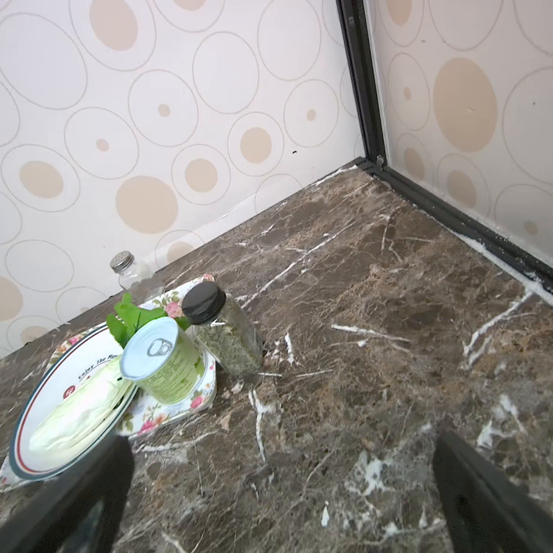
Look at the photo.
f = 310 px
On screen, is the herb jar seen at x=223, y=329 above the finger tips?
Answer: Yes.
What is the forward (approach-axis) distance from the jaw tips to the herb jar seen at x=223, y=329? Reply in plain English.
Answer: 0.184 meters.
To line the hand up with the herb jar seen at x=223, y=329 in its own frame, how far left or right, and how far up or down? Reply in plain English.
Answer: Shift 0.059 meters to the left and 0.091 meters down.
